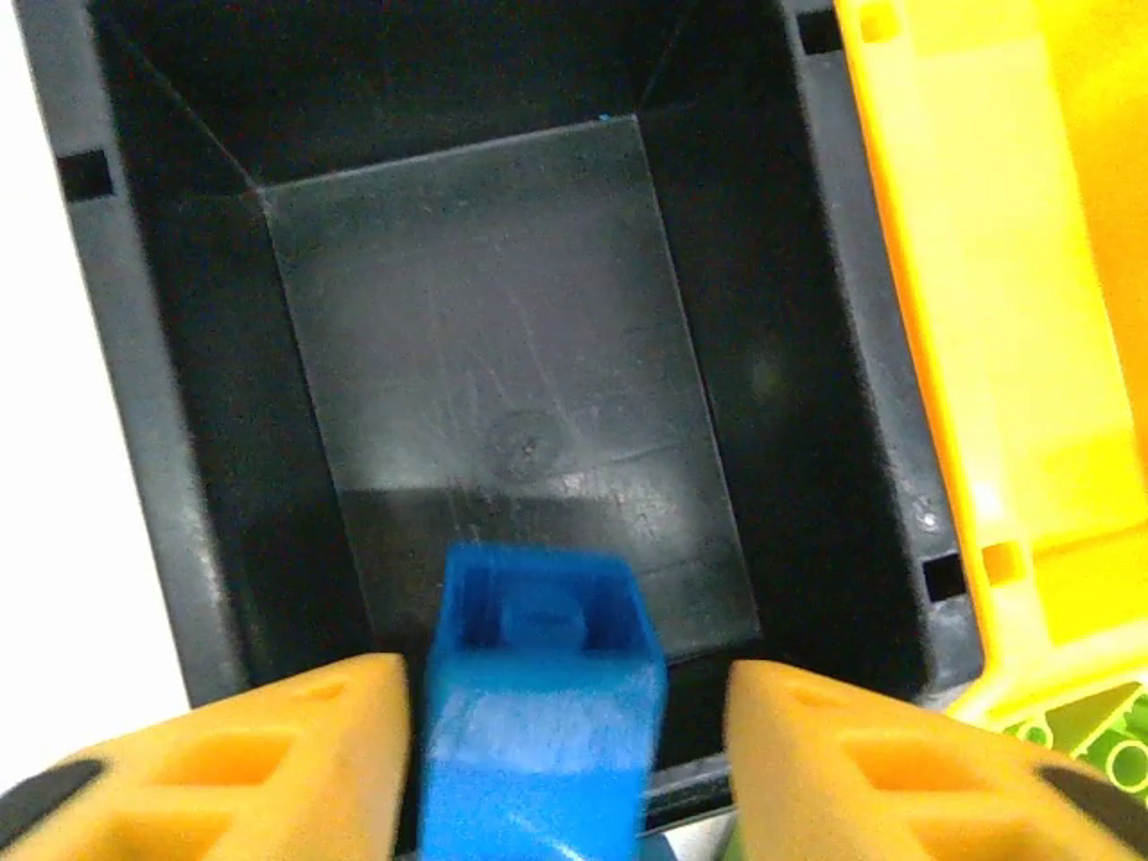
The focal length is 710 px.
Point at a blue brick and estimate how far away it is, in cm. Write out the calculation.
Position in the image: (539, 700)
Edge pixels: (427, 700), (660, 713)
Size in the image = √((660 − 427)² + (713 − 700)²) = 233 px
True size ≈ 3.3 cm
Depth = focal length × true size ÷ size in the image = 710 × 3.3 ÷ 233 = 10.1 cm
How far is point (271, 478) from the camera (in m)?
0.13
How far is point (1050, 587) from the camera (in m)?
0.18
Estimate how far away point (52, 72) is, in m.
0.10
